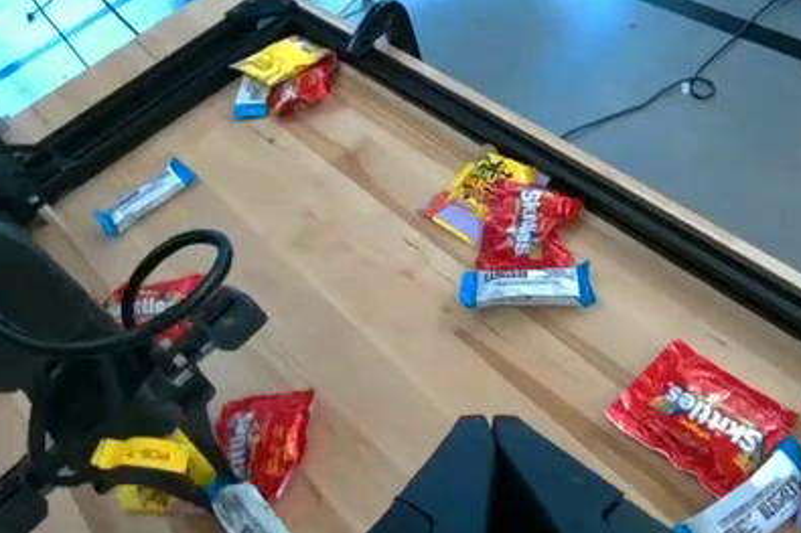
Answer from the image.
dist the red packet at pixel (262, 428) to the red candy at pixel (686, 410) - 0.267 m
depth reading for the red candy at pixel (686, 410) - 0.383 m
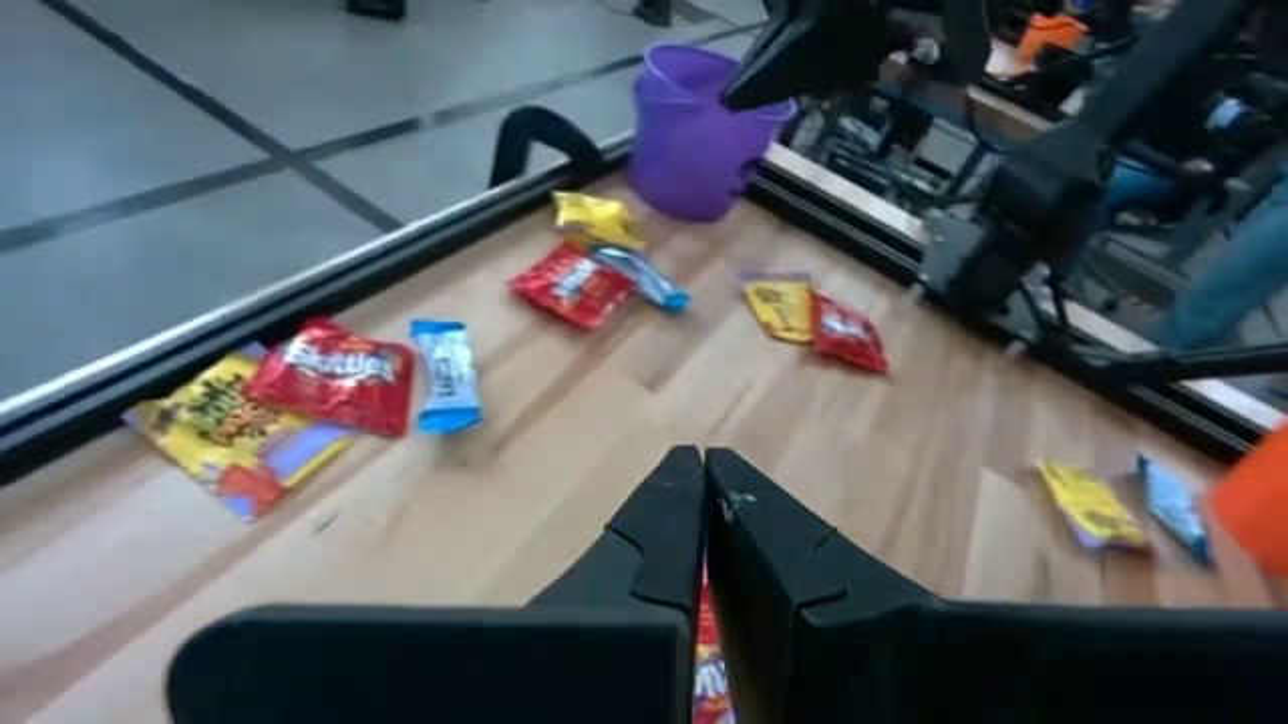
dist the red wrapper at pixel (570, 284) to the red candy at pixel (333, 375) - 0.181 m
depth reading for the red candy at pixel (333, 375) - 0.351 m
